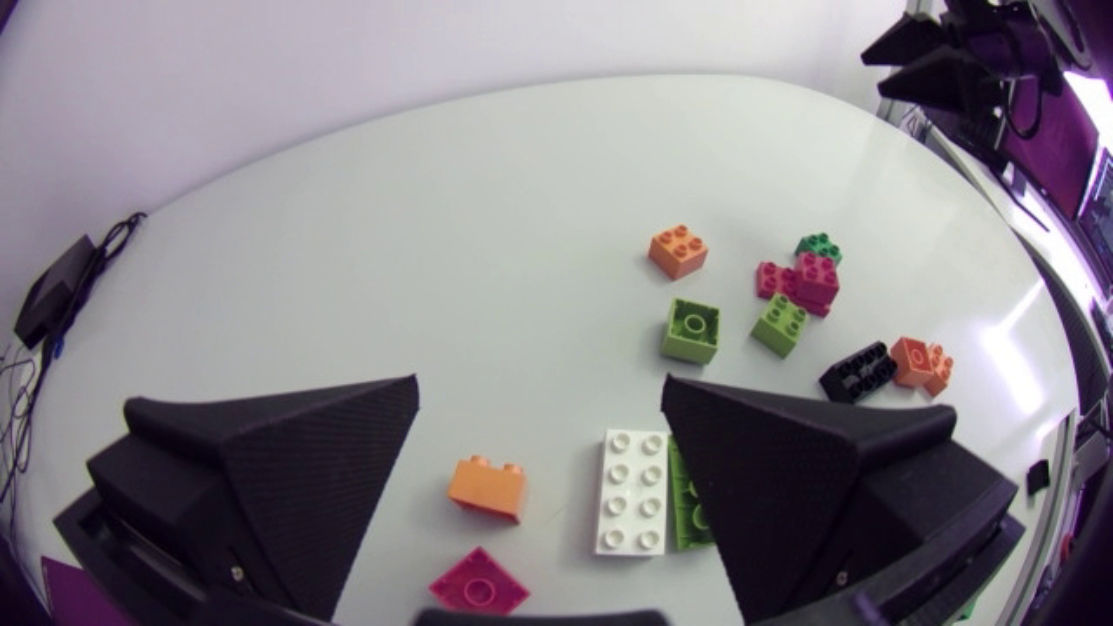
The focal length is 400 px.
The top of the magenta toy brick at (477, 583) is 2.2 centimetres above the table.
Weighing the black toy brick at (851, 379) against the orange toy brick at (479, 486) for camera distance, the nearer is the orange toy brick.
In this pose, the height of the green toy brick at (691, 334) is 2.3 centimetres.
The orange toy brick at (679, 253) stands 2.2 centimetres high.
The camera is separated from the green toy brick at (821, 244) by 27.6 centimetres.
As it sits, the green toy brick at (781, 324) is 2.3 centimetres tall.
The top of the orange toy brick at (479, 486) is 3.1 centimetres above the table.
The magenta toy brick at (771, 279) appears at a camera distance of 25.9 centimetres.
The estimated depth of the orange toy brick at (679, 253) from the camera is 26.4 centimetres.
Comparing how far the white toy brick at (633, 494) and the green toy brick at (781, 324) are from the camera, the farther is the green toy brick.
